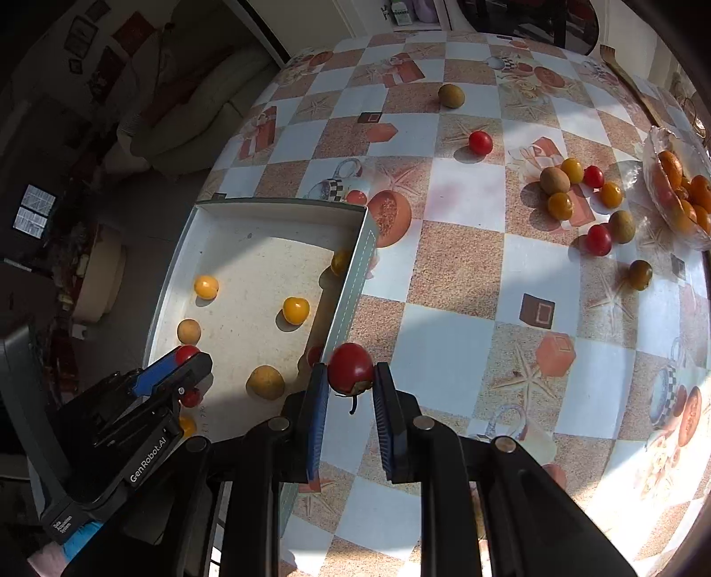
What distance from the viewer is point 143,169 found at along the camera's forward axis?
1.51 meters

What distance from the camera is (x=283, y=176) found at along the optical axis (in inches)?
10.48

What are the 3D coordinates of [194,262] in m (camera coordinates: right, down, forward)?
(-0.177, -0.046, 0.277)

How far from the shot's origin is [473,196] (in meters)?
0.19

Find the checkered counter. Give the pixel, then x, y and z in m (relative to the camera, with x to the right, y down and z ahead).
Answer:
[467, 289], at (0.081, -0.009, 0.174)

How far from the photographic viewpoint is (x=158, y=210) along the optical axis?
147.5 centimetres

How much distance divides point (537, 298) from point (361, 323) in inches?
5.03

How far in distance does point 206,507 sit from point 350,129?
31.4cm

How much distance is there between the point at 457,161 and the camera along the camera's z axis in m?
0.20

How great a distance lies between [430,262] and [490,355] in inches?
3.02

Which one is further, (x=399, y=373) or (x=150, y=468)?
(x=399, y=373)

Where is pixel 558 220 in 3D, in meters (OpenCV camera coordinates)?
(0.159, -0.063, 0.156)

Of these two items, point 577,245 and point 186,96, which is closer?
point 577,245

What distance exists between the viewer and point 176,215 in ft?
4.43

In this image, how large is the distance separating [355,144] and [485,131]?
0.13 metres

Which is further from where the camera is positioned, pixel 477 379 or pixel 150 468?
pixel 477 379

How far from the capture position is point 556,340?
0.14 m

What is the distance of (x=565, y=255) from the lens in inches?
5.89
